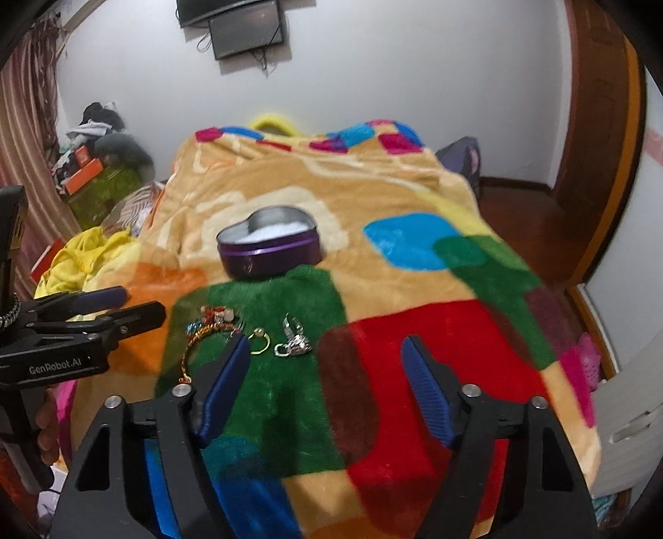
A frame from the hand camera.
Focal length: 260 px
How far from the camera would you say the surface at column 258, row 452 is? A rough figure will do. Reply in plain English.
Answer:
Its depth is about 11 cm.
Find the distance between the surface at column 435, row 150 and the surface at column 515, row 209. A rough figure will do. Reply in plain English.
Answer:
~66 cm
Estimate the camera's range to the surface at column 503, row 456. A rough figure will do. Reply in plain English.
Answer:
Close to 9 cm.
I need to know if the surface at column 305, row 85 is closer than 50 cm to the camera. True or false?
Answer:
False
I want the one farther from the camera, the surface at column 282, row 97 or the surface at column 240, row 273. Reply in plain English.
Answer:
It would be the surface at column 282, row 97.
